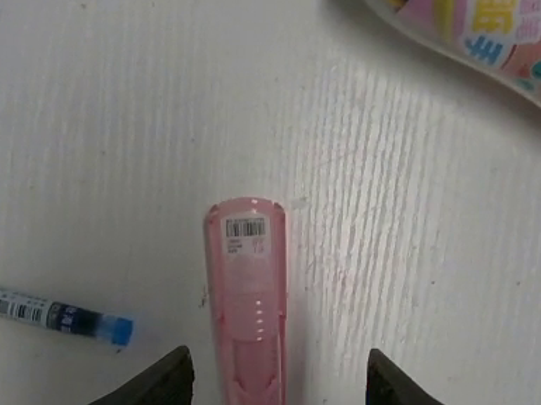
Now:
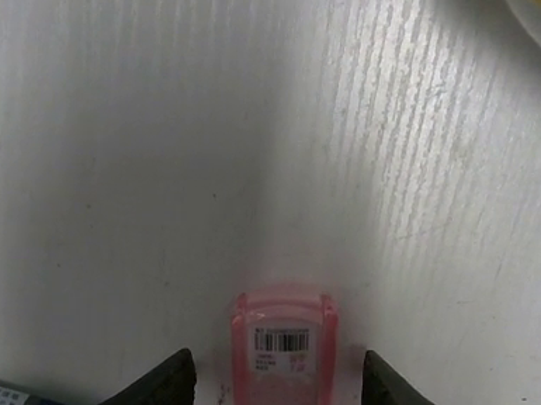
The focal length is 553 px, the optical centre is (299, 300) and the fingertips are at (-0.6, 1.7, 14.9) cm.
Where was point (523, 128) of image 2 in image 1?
[395, 85]
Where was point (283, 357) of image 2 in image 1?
[247, 241]
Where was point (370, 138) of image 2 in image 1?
[295, 96]
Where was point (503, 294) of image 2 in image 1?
[403, 201]
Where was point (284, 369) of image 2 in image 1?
[249, 250]
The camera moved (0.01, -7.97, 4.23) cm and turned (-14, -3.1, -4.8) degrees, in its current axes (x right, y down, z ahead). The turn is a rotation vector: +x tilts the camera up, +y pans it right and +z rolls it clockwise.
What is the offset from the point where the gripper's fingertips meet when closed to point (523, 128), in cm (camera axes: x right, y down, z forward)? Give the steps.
In image 1: (395, 85)
Lens distortion: small
With the camera's turn undone = (395, 85) rotated by (14, 3.1, 4.8) degrees = (469, -83)
Parallax in y = -83 - 128 = -211 px
Pixels from centre = -83 - 300 = -383 px
Depth = (focal length * move down - pixels from centre * move ahead) / parallax = (553 * (-7.97) - (-383) * 4.23) / (-211) = (-4407.41 - (-1620.09)) / (-211) = -2787.32 / (-211) = 13.2 cm
Right of the camera = (x - centre x) * depth / focal length = (523 - 299) * 13.2 / 553 = 5.3 cm
Down from the camera = (y - centre y) * depth / focal length = (128 - 300) * 13.2 / 553 = -4.1 cm
From the fingertips = (right, down, depth) - fingertips = (5.3, -4.1, 13.2) - (-0.6, 1.7, 14.9) = (5.9, -5.8, -1.7) cm
Would the fingertips close on that exact spot? no
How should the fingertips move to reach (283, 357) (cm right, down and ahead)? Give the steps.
In image 1: (247, 241)
Lens distortion: small
With the camera's turn undone = (247, 241) rotated by (14, 3.1, 4.8) degrees = (286, 95)
Parallax in y = 95 - 357 = -262 px
Pixels from centre = 95 - 300 = -205 px
Depth = (focal length * move down - pixels from centre * move ahead) / parallax = (553 * (-7.97) - (-205) * 4.23) / (-262) = (-4407.41 - (-867.15)) / (-262) = -3540.26 / (-262) = 13.5 cm
Right of the camera = (x - centre x) * depth / focal length = (283 - 299) * 13.5 / 553 = -0.4 cm
Down from the camera = (y - centre y) * depth / focal length = (357 - 300) * 13.5 / 553 = 1.4 cm
From the fingertips = (right, down, depth) - fingertips = (-0.4, 1.4, 13.5) - (-0.6, 1.7, 14.9) = (0.2, -0.3, -1.4) cm
Would the fingertips close on that exact spot? maybe
